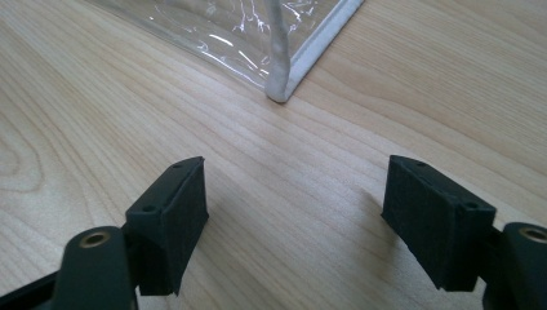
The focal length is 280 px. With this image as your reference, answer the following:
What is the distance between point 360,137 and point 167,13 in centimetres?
13.1

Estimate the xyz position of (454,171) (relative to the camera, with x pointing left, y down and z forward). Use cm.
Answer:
(-7.7, 0.7, 11.8)

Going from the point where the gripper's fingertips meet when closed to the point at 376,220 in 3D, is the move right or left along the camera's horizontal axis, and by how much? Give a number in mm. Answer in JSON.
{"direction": "right", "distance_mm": 31}

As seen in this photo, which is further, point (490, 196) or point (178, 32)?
point (178, 32)

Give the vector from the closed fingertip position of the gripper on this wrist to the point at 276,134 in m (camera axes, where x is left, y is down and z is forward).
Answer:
(0.007, -0.015, 0.013)

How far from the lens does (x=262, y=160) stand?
119 mm

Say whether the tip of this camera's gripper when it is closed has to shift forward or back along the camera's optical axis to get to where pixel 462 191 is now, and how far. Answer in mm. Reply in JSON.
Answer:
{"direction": "back", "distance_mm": 46}

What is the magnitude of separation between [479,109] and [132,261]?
156 millimetres

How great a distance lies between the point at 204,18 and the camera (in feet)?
0.529

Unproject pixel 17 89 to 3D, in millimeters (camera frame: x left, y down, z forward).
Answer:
(125, -32, 136)

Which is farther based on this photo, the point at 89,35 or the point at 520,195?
the point at 89,35

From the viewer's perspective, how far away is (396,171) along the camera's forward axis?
85 mm

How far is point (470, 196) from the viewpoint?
0.210 feet

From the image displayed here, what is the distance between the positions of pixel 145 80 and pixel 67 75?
4.0cm

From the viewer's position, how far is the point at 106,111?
0.131 metres

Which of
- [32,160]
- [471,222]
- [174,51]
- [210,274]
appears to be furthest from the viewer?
[174,51]

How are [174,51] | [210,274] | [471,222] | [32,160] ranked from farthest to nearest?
[174,51]
[32,160]
[210,274]
[471,222]

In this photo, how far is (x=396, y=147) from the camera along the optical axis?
123 millimetres

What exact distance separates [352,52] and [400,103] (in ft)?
0.132

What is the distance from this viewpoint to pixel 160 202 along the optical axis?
6.4 cm

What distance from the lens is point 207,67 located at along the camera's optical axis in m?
0.145

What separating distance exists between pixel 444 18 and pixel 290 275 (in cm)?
17.2

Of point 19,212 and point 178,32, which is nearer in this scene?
point 19,212

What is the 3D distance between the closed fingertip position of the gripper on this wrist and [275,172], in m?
0.009

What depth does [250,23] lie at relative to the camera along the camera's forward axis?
15.9cm

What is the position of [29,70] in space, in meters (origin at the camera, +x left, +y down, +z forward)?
(0.125, -0.043, 0.143)
